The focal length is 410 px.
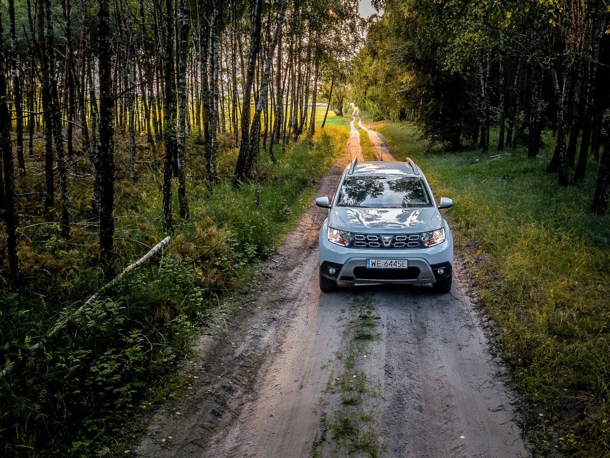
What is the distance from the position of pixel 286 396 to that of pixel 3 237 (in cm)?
505

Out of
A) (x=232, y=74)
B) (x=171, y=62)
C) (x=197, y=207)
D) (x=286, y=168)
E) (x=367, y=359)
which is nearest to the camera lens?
(x=367, y=359)

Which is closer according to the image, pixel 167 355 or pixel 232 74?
pixel 167 355

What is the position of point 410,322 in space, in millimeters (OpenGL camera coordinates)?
(1385, -1232, -5340)

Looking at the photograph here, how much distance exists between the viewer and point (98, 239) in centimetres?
715

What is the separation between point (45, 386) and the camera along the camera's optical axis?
3525mm

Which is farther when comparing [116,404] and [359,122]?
[359,122]

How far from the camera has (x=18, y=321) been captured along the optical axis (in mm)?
4173

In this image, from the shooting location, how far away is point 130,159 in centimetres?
1377

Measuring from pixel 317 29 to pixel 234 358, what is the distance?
2484cm

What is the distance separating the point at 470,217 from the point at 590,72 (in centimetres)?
569

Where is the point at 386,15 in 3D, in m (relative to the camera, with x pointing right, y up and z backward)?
(5.06, 13.16, -25.10)

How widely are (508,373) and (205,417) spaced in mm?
3096

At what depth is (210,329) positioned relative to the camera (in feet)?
17.4

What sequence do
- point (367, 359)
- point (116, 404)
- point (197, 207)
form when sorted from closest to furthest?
1. point (116, 404)
2. point (367, 359)
3. point (197, 207)

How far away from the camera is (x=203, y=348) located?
4878mm

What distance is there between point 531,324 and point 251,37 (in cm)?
1101

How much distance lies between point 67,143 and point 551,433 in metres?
18.3

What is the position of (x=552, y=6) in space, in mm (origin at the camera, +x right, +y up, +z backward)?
(4479, 4026, -7334)

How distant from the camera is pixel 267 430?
3.55 metres

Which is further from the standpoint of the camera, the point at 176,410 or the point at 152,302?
the point at 152,302

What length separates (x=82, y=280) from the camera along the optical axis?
525 centimetres

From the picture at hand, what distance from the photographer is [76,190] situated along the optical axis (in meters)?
11.2
